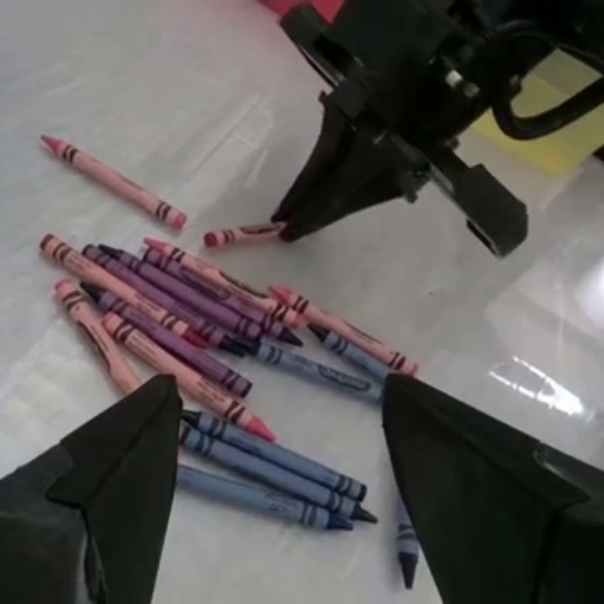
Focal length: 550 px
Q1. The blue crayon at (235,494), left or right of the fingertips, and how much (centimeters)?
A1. 0.9 centimeters to the left, roughly.

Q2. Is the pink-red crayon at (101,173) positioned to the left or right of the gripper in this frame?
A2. Left, no doubt.

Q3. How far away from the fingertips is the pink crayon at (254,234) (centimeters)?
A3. 21.2 centimeters in a straight line.

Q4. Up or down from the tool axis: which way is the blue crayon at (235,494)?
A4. The gripper should go down.

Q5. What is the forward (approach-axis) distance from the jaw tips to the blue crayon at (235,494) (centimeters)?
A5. Looks like 7.7 centimeters.

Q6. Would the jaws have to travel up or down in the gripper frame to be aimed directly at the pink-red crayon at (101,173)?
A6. It's up in the gripper's frame.

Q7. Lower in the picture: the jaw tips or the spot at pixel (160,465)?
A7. In the picture, the spot at pixel (160,465) appears lower than the jaw tips.

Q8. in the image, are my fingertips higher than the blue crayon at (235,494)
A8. Yes.

